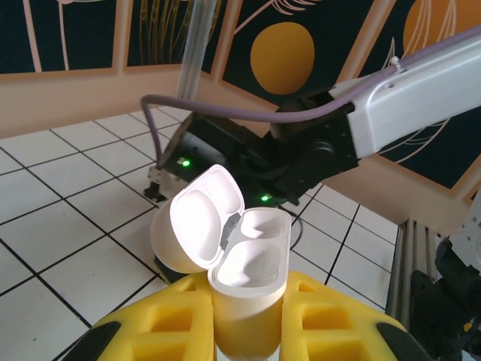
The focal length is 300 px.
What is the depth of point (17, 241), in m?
0.377
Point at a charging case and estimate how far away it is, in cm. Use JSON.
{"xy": [203, 231], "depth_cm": 8.8}
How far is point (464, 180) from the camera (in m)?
0.665
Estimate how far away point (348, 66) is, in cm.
70.2
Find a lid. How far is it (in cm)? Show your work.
Position in the image: (206, 210)
Endpoints: (176, 195), (224, 250)
Size in the image = √((224 - 176)² + (250 - 195)²) = 73 px
Actual size ≈ 2.2 cm
Depth = focal length × actual size / size in the image = 300 × 2.2 / 73 = 9.0 cm
